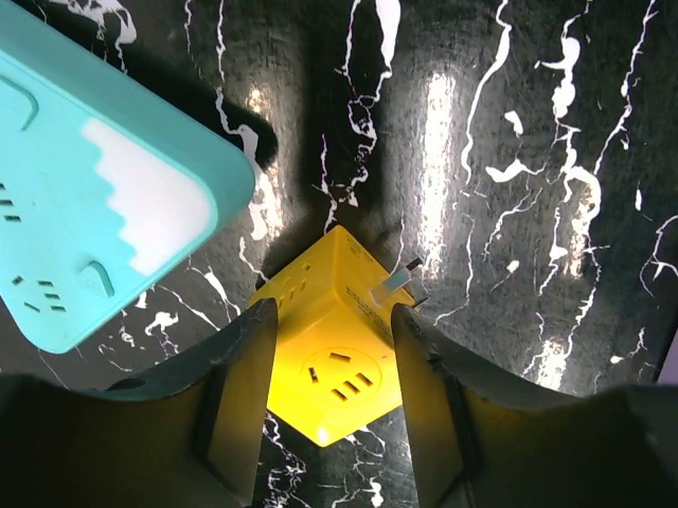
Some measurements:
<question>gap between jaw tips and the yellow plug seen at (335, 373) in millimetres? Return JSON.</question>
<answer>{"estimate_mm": 24}</answer>
